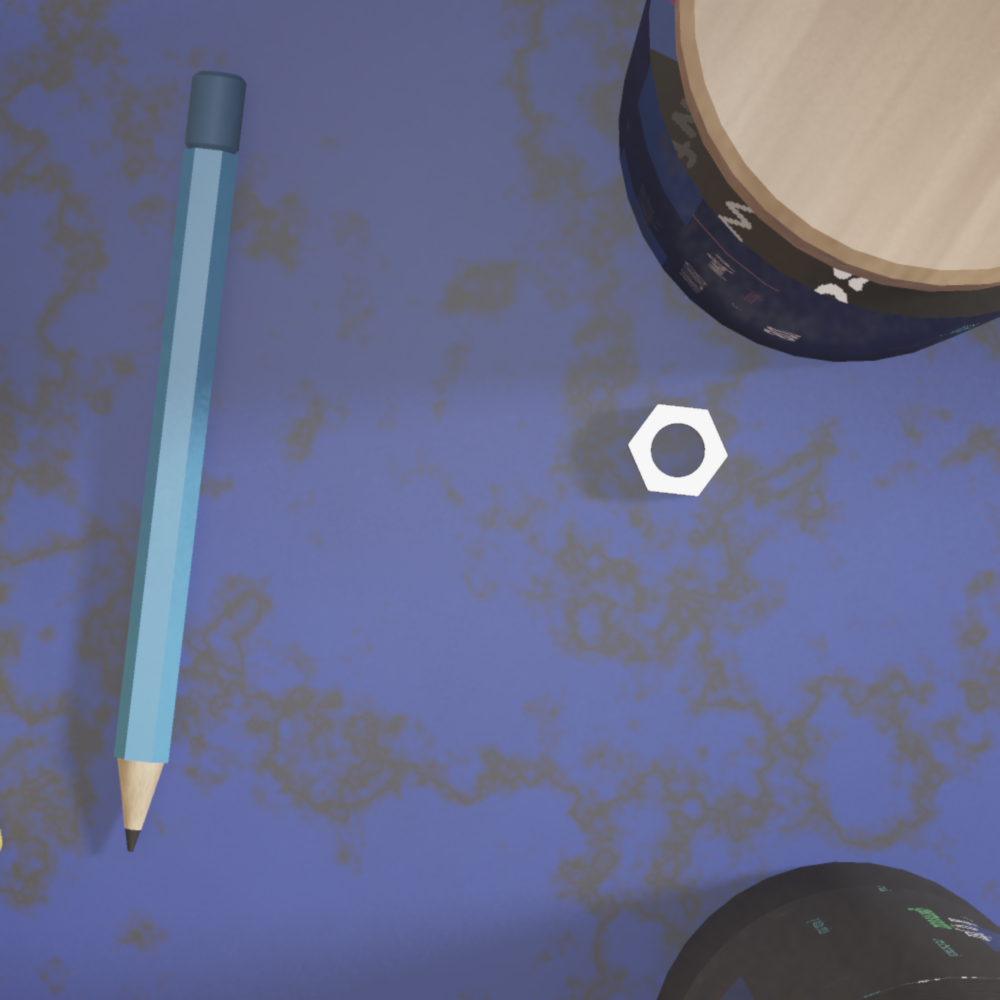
Q1. camera to the spot at pixel (678, 493) distance pls
(in inches) No need to be exact. Tell me briefly.
A1. The depth of the spot at pixel (678, 493) is 22 in.

Q2. Please tell me the depth of the pencil @ (177, 439) as seen from the camera. (in inches) No need to be exact. Tell me briefly.
A2. From the lens, the pencil @ (177, 439) is about 22 in away.

Q3. What is the depth value of the nut @ (704, 434)? (in inches) No need to be exact. Answer in a sentence.
A3. The distance from the camera to the nut @ (704, 434) comes out to 22 in.

